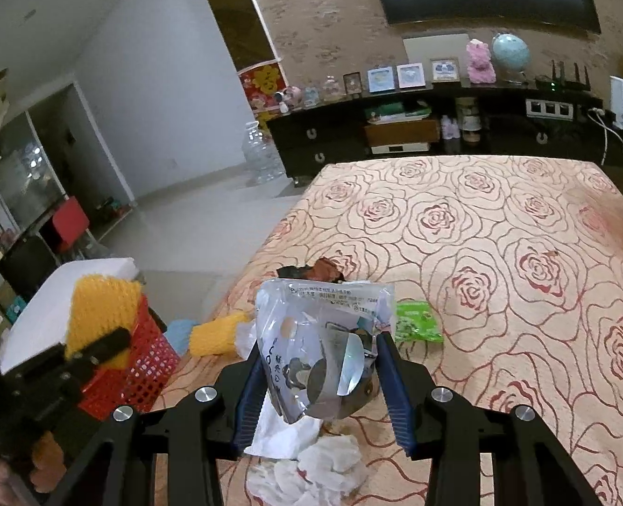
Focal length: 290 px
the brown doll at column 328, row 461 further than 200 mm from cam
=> Brown doll not visible.
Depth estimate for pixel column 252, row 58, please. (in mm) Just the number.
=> 1596
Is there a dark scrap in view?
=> Yes.
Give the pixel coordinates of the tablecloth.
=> column 513, row 253
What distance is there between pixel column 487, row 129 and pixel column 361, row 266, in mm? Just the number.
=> 1137
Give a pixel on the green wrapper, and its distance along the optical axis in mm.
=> column 415, row 323, 248 mm
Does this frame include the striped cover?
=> No.
